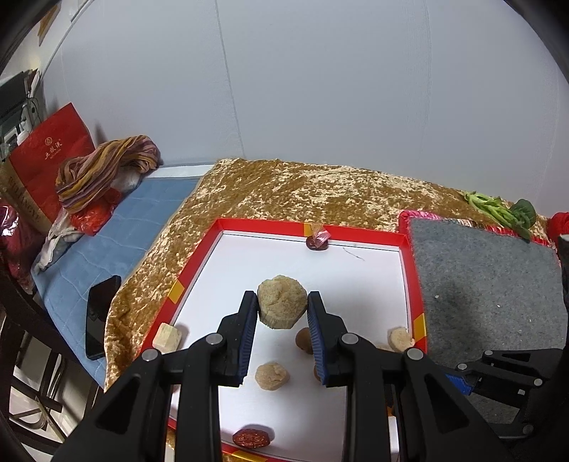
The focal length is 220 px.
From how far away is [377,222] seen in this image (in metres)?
0.306

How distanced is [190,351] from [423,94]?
0.462m

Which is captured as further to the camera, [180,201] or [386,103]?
[180,201]

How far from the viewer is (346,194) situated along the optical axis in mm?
352

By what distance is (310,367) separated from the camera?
0.176 m

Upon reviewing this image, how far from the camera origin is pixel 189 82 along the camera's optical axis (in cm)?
37.0

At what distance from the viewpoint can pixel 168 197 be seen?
1.416 ft

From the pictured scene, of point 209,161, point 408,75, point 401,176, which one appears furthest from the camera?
point 209,161

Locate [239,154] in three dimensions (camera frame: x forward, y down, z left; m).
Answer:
(0.483, -0.201, 0.099)

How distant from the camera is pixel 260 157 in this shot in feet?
1.553

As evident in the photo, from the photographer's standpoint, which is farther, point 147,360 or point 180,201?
point 180,201

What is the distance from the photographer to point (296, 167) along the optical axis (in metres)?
0.430

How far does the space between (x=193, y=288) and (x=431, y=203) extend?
0.405 m

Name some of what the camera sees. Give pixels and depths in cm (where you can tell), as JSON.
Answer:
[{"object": "red tray", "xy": [356, 233], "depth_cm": 26.9}, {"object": "red paper bag", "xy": [46, 156]}, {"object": "dark phone", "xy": [101, 316], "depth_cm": 22.5}, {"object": "gold crushed-velvet cloth", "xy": [302, 192], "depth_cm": 37.0}, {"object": "grey felt mat", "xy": [487, 291]}]

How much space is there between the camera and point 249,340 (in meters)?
0.089

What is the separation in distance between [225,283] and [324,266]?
12.2 centimetres

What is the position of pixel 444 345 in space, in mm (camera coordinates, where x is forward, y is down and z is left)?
(154, 105, -162)

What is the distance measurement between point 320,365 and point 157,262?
0.306 m
